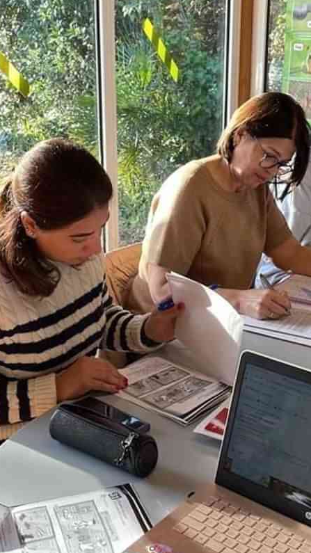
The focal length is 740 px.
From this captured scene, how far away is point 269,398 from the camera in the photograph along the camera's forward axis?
1019mm

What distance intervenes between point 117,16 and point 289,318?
1.75 meters

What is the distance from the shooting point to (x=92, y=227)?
53.2 inches

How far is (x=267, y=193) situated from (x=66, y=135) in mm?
1179

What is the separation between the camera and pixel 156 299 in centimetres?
167

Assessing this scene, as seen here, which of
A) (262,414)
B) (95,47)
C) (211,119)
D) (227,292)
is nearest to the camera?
(262,414)

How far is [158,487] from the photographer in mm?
1097

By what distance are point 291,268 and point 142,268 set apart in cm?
45

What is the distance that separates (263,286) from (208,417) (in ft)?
2.84

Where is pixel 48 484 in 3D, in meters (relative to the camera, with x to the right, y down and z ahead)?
(-0.16, 0.31, 1.10)

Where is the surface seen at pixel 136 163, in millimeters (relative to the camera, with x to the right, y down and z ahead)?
(-84, -492, 3219)

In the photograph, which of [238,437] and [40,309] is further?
[40,309]

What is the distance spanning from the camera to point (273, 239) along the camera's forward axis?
2.07 m

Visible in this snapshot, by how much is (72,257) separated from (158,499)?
1.66 feet

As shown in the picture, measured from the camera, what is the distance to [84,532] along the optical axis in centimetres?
99

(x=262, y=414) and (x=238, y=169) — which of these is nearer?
(x=262, y=414)

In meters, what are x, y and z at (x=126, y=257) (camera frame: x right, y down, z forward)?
(-0.08, -0.05, 1.97)

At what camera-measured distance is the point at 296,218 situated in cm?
235

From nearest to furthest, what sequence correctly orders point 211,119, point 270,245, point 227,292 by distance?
point 227,292
point 270,245
point 211,119

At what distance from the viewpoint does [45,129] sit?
285 cm

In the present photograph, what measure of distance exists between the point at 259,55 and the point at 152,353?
229cm

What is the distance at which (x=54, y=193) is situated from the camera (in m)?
1.30
